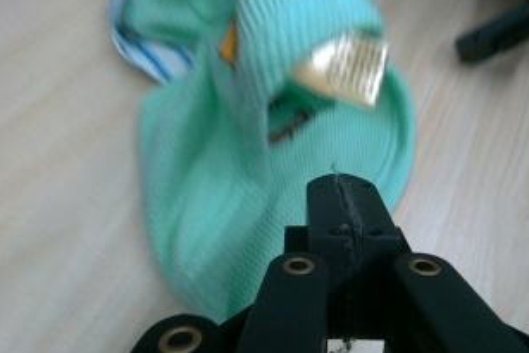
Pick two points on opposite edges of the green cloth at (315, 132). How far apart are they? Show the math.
Actual size ≈ 12.9 cm
Edges: (139, 153), (413, 122)
Size in pixels = √((413 − 139)² + (153 − 122)²) = 276 px
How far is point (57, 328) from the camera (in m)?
0.126
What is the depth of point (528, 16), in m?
0.193
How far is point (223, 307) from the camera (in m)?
0.123
